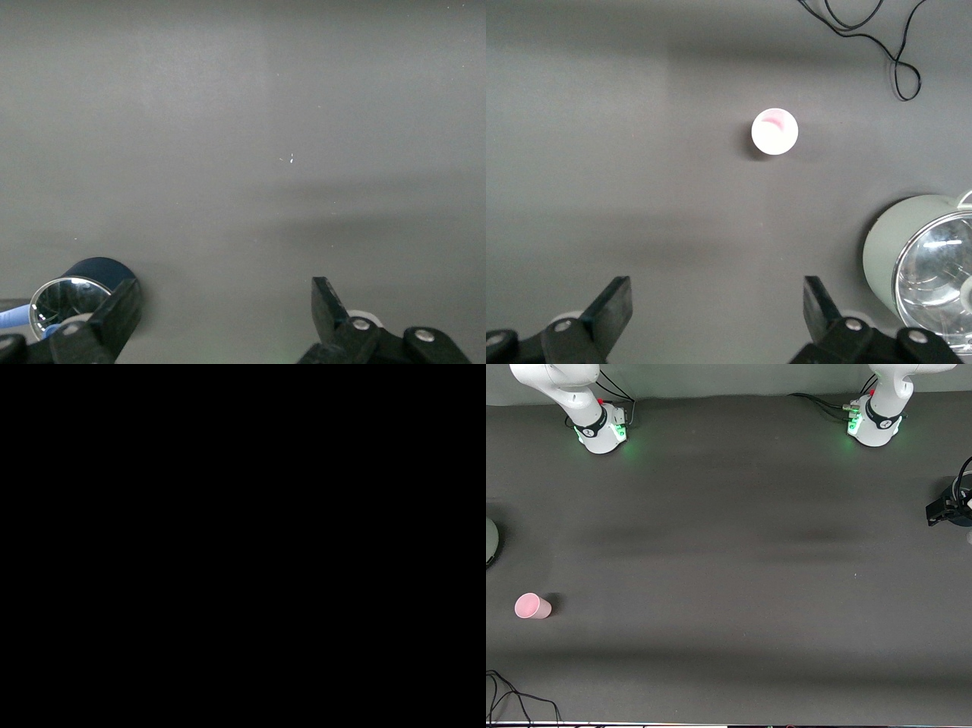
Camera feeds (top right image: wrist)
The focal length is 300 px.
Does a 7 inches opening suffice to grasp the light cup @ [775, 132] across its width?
Yes

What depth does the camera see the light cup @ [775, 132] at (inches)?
Around 22.1 inches

